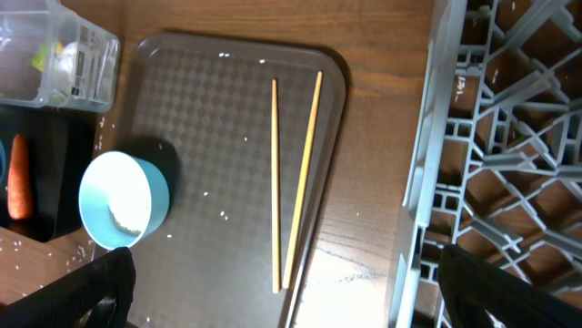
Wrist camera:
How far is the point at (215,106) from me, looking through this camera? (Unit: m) 0.367 m
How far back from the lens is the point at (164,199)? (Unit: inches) 14.4 in
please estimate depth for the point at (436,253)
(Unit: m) 0.274 m
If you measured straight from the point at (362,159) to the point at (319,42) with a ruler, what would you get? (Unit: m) 0.139 m
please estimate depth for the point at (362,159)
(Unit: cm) 30.9 cm
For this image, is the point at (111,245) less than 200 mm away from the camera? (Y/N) N
